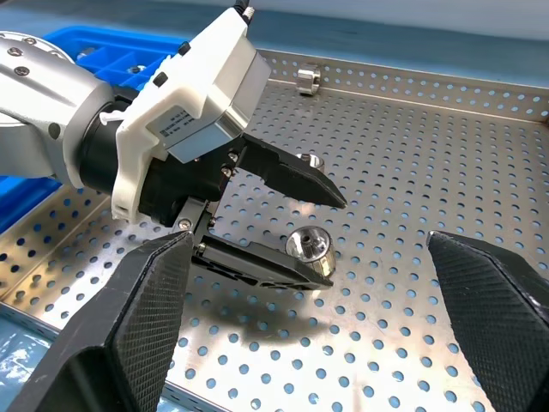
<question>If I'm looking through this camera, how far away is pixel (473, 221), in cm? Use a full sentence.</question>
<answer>The estimated depth of pixel (473, 221) from the camera is 27.9 centimetres.</answer>
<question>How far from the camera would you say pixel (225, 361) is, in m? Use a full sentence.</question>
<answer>Pixel (225, 361) lies at roughly 0.211 metres from the camera.</answer>
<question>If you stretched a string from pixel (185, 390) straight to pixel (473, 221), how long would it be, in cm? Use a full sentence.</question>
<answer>The actual distance between pixel (185, 390) and pixel (473, 221) is close to 25.1 centimetres.</answer>
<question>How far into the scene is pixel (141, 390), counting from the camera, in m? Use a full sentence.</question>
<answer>Looking through the camera, pixel (141, 390) is about 0.065 metres away.</answer>
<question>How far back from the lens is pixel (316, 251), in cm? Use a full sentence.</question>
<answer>Seen from the camera, pixel (316, 251) lies at a depth of 24.5 centimetres.</answer>
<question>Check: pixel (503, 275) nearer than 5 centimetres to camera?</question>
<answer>no</answer>
